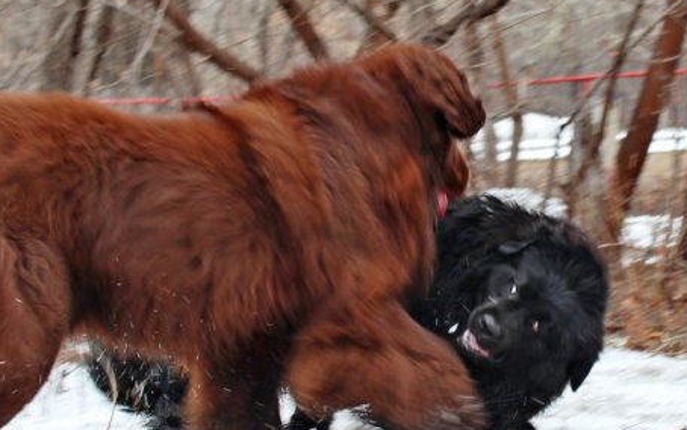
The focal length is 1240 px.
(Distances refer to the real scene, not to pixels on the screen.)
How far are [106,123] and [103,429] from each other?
2061mm

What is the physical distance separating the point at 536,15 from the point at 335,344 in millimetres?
4358

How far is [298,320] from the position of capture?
14.0 ft

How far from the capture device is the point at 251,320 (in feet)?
13.8

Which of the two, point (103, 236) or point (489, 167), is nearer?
point (103, 236)

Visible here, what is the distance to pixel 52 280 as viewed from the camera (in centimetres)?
382

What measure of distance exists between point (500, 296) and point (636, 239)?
13.2 feet

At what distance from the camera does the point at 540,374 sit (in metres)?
4.52

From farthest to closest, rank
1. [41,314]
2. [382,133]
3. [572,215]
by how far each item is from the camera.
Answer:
[572,215] > [382,133] > [41,314]

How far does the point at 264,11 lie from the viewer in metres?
7.87

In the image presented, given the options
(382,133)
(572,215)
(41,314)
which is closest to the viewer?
(41,314)

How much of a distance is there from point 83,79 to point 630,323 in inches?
149

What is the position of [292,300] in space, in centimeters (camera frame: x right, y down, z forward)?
(-17, 29, 424)

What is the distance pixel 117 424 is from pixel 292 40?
3.08 m

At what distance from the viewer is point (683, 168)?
8.11 meters

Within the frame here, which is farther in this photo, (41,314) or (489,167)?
(489,167)

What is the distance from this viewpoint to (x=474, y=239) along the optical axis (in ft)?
15.8

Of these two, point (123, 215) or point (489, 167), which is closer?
point (123, 215)

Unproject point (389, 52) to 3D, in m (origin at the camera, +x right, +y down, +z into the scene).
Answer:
(0.17, -0.61, 4.69)

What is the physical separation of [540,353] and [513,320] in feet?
0.53

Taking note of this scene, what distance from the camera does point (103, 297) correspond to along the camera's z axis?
13.2ft

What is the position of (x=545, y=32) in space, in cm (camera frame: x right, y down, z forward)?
(139, -126, 874)

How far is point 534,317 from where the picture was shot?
452 cm
